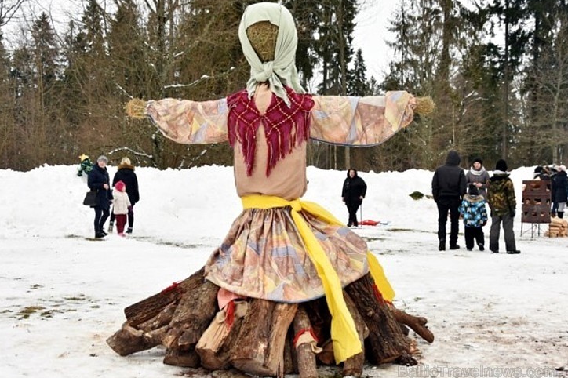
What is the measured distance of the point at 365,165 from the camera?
34626mm

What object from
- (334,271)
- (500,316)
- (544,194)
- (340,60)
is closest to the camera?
(334,271)

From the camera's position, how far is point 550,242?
12562 mm

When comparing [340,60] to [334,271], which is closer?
[334,271]

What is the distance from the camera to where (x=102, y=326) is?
499 cm

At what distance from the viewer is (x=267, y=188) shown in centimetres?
409

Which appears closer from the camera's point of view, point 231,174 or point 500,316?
point 500,316

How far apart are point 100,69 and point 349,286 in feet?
62.9

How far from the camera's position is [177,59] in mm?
19800

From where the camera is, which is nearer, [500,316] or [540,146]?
[500,316]

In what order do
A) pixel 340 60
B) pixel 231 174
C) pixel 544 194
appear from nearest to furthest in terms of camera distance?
pixel 544 194
pixel 231 174
pixel 340 60

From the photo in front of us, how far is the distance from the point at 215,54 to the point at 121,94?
12.8ft

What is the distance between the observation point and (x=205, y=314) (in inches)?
150

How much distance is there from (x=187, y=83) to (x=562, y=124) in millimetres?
21085

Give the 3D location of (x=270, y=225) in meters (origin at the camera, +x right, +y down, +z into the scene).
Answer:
(-0.10, 0.26, 4.03)

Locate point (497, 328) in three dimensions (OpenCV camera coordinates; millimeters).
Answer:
(1836, 1207, 4898)

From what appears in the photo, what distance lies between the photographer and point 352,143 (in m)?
4.30

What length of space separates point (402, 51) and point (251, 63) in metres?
27.2

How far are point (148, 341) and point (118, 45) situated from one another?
18137 millimetres

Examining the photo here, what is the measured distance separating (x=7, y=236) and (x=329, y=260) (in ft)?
36.5

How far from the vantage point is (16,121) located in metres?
33.7

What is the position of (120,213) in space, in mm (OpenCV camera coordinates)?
(-3809, 576, 13234)

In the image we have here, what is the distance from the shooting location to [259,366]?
138 inches
